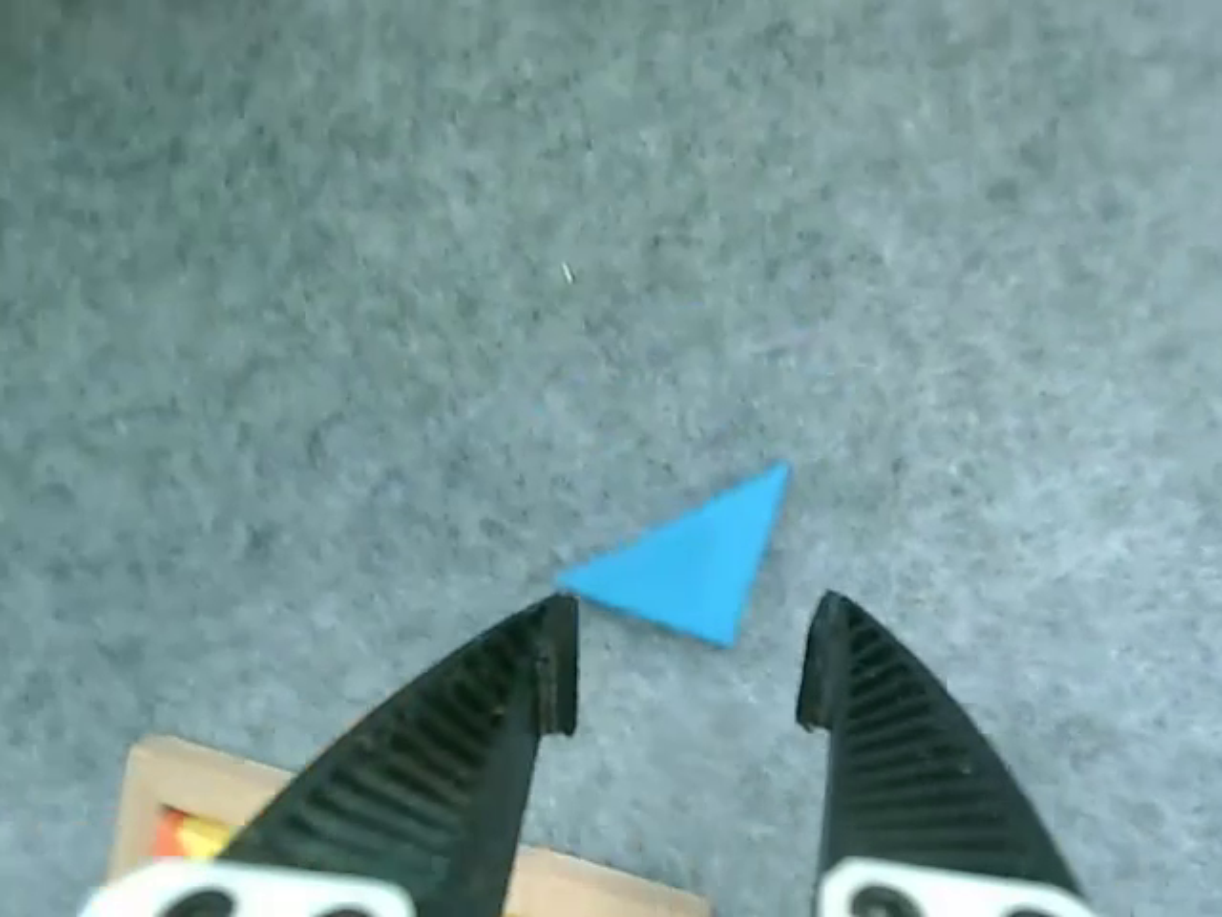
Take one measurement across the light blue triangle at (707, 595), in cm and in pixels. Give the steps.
Actual span ≈ 2.5 cm
Edges: (671, 522), (731, 643)
Span in pixels = √((731 - 671)² + (643 - 522)²) = 135 px
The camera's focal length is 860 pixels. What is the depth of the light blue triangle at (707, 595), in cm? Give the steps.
Depth = focal length · actual span / span in pixels = 860 · 2.5 / 135 = 15.9 cm
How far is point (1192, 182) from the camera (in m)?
0.149
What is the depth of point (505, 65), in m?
0.166
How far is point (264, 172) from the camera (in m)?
0.175
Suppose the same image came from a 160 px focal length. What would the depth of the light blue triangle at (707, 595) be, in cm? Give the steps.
Depth = focal length · actual span / span in pixels = 160 · 2.5 / 135 = 3.0 cm
